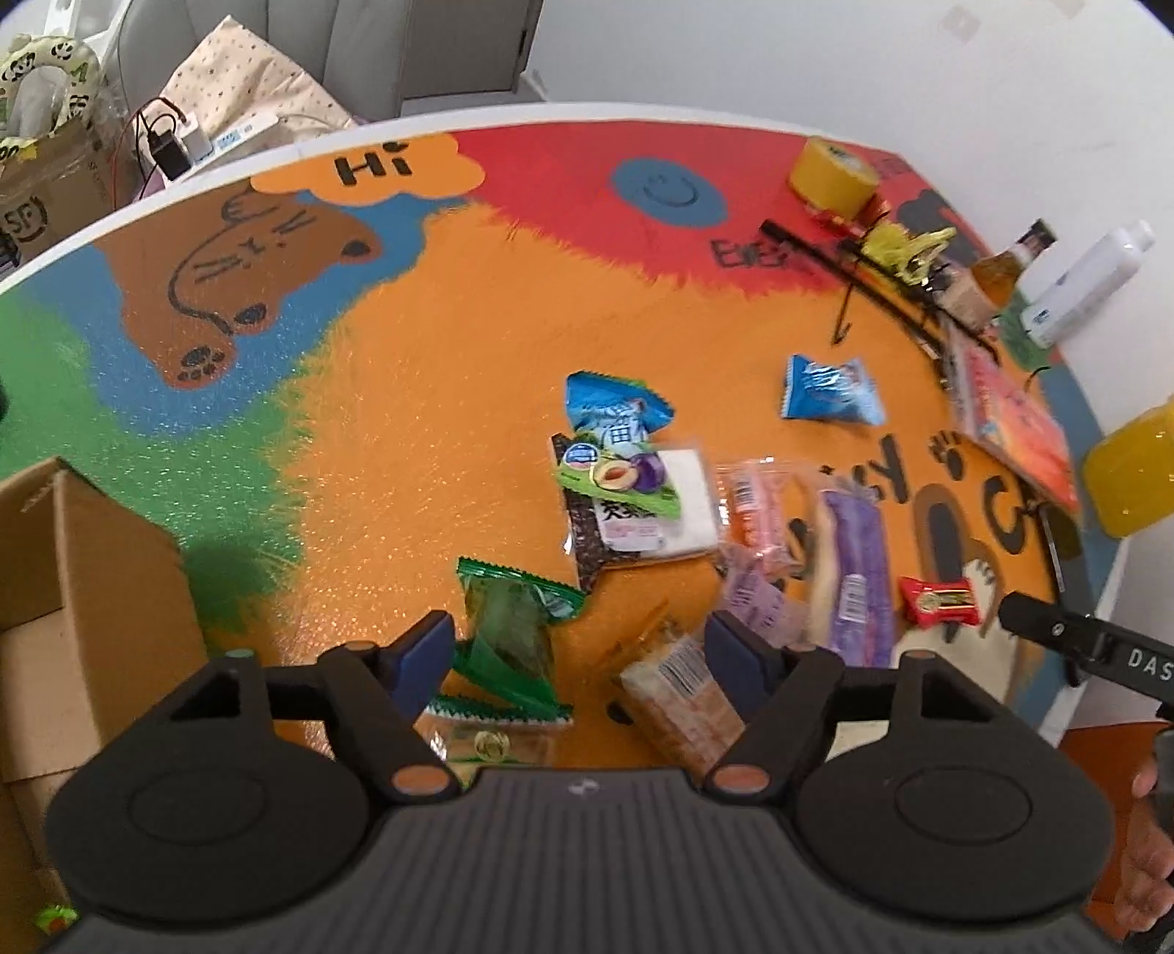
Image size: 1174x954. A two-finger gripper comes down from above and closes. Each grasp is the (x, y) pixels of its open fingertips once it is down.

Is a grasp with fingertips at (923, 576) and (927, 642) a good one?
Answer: Yes

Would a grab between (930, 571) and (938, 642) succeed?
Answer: Yes

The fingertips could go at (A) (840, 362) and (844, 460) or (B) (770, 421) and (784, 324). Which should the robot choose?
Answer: A

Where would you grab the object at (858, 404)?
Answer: [[823, 362], [824, 434]]

